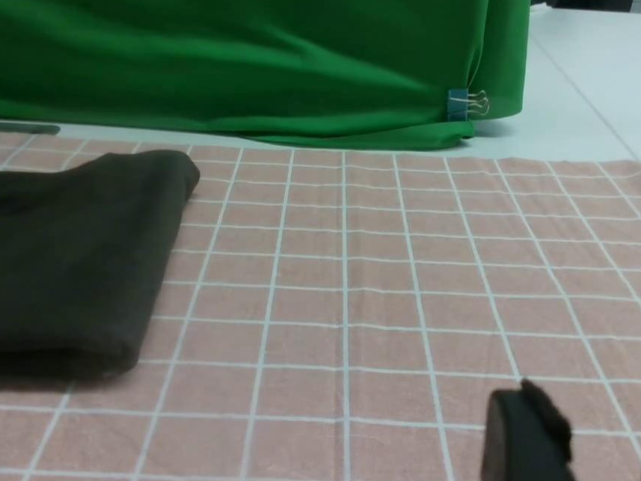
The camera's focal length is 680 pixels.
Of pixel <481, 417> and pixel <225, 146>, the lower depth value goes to pixel <481, 417>.
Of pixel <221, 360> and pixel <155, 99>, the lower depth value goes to pixel <221, 360>.
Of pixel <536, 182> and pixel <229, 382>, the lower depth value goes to pixel <229, 382>.
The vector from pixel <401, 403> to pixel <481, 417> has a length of 4.0 cm.
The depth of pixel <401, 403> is 34.4 cm.
